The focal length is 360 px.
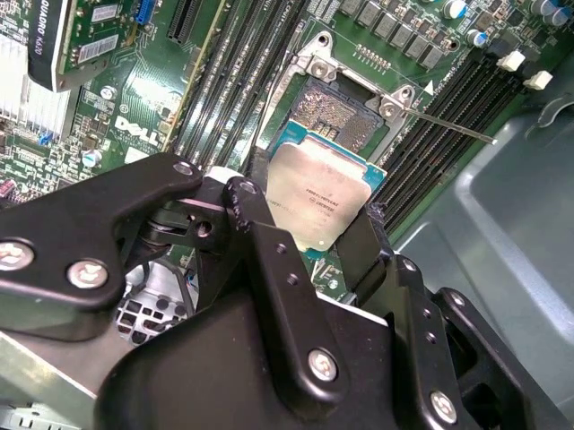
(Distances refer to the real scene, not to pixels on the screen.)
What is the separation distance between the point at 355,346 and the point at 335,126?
15.2 cm

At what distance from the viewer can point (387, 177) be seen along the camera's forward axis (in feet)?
0.750

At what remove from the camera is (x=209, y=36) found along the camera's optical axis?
15.9 centimetres

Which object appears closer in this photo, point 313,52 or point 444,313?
point 444,313

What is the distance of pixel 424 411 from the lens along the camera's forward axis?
0.209 ft

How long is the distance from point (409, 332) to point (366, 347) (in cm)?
1.2

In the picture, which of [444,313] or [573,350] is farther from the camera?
[573,350]

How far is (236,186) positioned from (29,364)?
0.066 m

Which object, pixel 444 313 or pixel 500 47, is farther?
pixel 500 47

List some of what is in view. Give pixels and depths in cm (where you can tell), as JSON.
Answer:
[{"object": "thin locking lever", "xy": [448, 125]}, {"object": "cpu", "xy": [318, 184], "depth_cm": 14.0}]

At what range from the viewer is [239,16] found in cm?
17.9

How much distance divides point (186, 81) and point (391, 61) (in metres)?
0.113

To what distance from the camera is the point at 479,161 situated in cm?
22.2

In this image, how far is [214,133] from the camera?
212mm

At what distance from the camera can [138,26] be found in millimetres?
183

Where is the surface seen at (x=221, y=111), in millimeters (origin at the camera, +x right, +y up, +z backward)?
(-37, 59, -206)

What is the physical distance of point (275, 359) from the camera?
2.48 inches

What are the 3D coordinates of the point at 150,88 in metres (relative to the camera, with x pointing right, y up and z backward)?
(-0.077, 0.071, -0.201)
